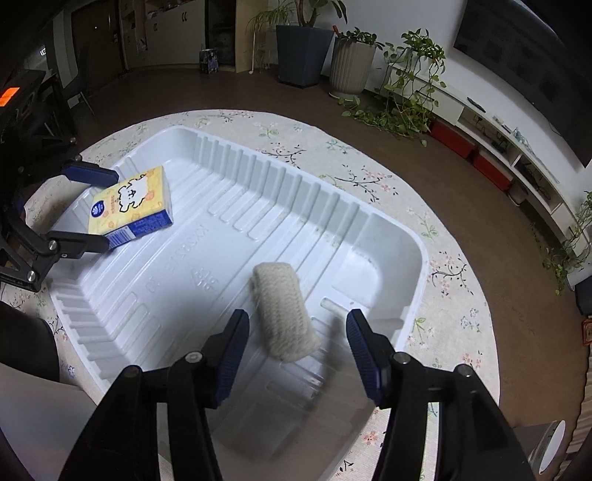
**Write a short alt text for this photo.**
Robot grippers reaching into a tray on a round table

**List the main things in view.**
White plastic tray, yellow and blue packet, beige fabric roll, black grippers, floral tablecloth, potted plants, TV, white TV stand

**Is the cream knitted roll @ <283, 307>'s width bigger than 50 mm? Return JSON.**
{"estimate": false}

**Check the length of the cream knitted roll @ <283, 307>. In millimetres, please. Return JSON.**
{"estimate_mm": 59}

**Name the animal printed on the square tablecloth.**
The tablecloth is round, with a floral print, no animal visible.

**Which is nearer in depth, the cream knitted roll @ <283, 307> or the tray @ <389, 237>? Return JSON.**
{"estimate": "cream knitted roll"}

